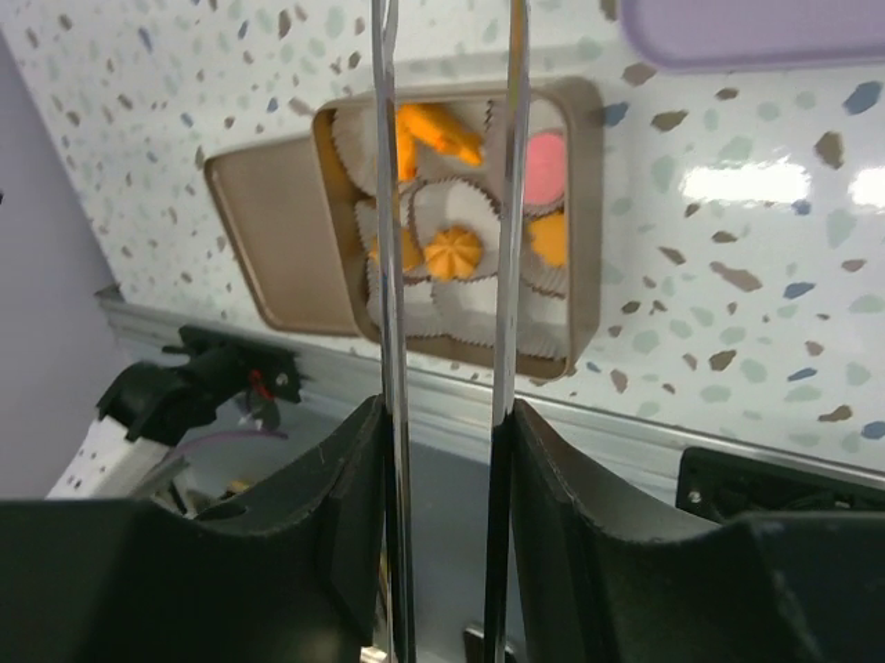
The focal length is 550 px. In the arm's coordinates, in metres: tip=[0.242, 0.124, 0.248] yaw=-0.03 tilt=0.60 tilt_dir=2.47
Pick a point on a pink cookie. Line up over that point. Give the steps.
Pink cookie: pixel (545, 151)
Where the gripper would land: (643, 193)
Gap right in the image ≈ -0.058 m
Gap up in the image ≈ 0.023 m
Image right, in the arm's axes = (cos(yaw), sin(yaw)) = (cos(-0.03), sin(-0.03)) = (1.000, -0.030)
Image up, in the arm's axes = (-sin(yaw), cos(yaw)) = (0.030, 1.000)
Move = gap right × image right + gap up × image up = -0.058 × (1.000, -0.030) + 0.023 × (0.030, 1.000) = (-0.057, 0.025) m
Target = tip + move = (0.242, 0.124) + (-0.057, 0.025) = (0.185, 0.149) m
Length of the move = √((-0.057)² + 0.025²) = 0.062 m
Lined up to begin with (within 0.02 m)? 0.062 ≥ 0.02, so no
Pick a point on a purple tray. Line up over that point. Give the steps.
Purple tray: pixel (683, 35)
Where the gripper would land: (643, 193)
Gap right in the image ≈ 0.008 m
Gap up in the image ≈ 0.085 m
Image right, in the arm's axes = (cos(yaw), sin(yaw)) = (cos(-0.03), sin(-0.03)) = (1.000, -0.030)
Image up, in the arm's axes = (-sin(yaw), cos(yaw)) = (0.030, 1.000)
Move = gap right × image right + gap up × image up = 0.008 × (1.000, -0.030) + 0.085 × (0.030, 1.000) = (0.011, 0.085) m
Target = tip + move = (0.242, 0.124) + (0.011, 0.085) = (0.253, 0.209) m
Length of the move = √(0.011² + 0.085²) = 0.086 m
Lined up to begin with (within 0.02 m)? 0.086 ≥ 0.02, so no
